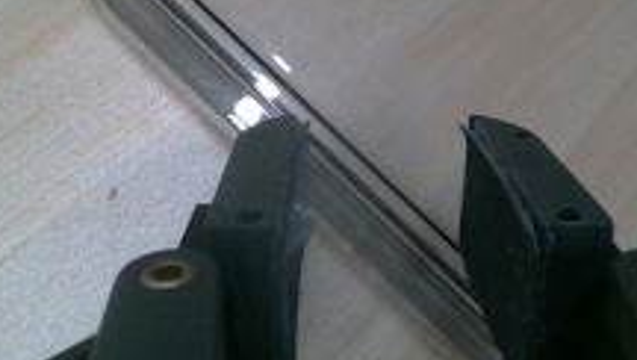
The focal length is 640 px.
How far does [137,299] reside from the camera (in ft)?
0.217

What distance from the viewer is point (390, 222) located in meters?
0.117

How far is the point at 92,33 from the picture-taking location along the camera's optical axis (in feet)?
0.382

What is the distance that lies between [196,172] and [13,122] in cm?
3.2

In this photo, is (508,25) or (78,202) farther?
(508,25)

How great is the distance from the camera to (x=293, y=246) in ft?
0.260

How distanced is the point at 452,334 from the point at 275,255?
53 millimetres

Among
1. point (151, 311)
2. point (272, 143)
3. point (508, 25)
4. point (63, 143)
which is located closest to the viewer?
point (151, 311)

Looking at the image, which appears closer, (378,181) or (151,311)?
(151,311)

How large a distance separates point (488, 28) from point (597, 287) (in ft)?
0.260

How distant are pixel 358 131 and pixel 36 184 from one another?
0.057 meters

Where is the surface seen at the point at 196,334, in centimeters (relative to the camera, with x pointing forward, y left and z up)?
(6.1, 1.2, -1.4)

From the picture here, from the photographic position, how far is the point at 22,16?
0.114 m

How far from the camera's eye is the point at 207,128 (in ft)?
0.379

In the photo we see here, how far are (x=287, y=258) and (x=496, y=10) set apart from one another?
90mm

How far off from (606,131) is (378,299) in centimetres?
6.4

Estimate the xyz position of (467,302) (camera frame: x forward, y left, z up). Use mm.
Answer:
(115, -26, -22)

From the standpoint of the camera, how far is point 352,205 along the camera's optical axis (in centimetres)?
11.7

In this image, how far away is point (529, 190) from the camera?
0.077 m

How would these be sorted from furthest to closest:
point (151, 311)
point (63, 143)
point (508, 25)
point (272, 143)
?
point (508, 25)
point (63, 143)
point (272, 143)
point (151, 311)

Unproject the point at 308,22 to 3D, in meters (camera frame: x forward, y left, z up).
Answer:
(0.128, 0.002, 0.032)

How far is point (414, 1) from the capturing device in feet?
0.445

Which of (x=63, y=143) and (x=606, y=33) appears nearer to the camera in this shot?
(x=63, y=143)
